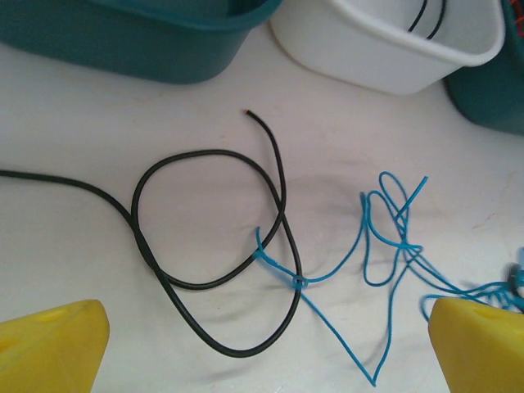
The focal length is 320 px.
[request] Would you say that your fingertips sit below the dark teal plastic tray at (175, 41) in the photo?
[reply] yes
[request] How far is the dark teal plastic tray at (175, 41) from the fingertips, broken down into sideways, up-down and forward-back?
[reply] 41 mm to the left, 72 mm up, 88 mm forward
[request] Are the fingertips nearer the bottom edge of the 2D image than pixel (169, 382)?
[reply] no
